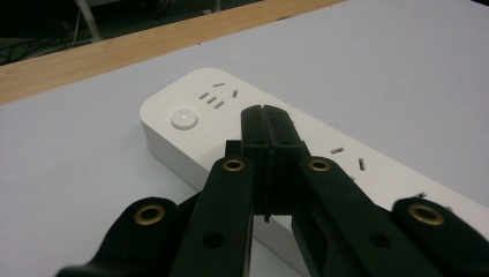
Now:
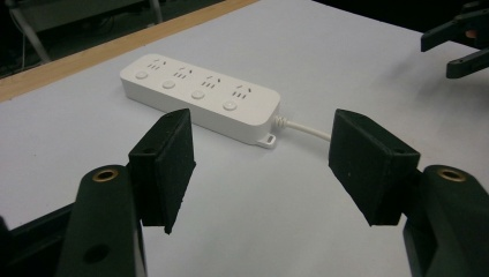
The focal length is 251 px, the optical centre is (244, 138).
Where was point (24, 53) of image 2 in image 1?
[78, 28]
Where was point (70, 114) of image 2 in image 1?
[37, 175]
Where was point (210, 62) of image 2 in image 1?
[309, 92]
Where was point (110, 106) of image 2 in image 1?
[114, 168]
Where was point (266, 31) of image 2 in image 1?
[398, 43]
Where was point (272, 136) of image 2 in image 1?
out of view
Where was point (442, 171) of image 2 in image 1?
on the gripper
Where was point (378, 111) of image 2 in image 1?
out of view
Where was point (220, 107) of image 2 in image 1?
hidden
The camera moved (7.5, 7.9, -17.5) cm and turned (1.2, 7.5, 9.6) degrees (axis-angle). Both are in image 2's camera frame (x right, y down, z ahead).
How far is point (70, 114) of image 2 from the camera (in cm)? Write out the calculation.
Match in image 1: (37, 175)
Lens distortion: small
Corrected for the turn = (37, 175) rotated by (-1.2, -7.5, -9.6) degrees = (-15, 227)
Parallax in y = 227 - 114 = 113 px
Pixels from centre = 227 - 138 = 89 px
Depth = (focal length · move down - pixels from centre · move ahead) / parallax = (251 · 7.9 - 89 · (-17.5)) / 113 = (1982.9 - (-1557.5)) / 113 = 3540.4 / 113 = 31.3 cm
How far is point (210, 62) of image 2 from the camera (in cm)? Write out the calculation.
Match in image 1: (309, 92)
Lens distortion: small
Corrected for the turn = (309, 92) rotated by (-1.2, -7.5, -9.6) degrees = (267, 91)
Parallax in x = 267 - 210 = 57 px
Pixels from centre = 267 - 244 = 23 px
Depth = (focal length · move right - pixels from centre · move ahead) / parallax = (251 · 7.5 - 23 · (-17.5)) / 57 = (1882.5 - (-402.5)) / 57 = 2285 / 57 = 40.1 cm
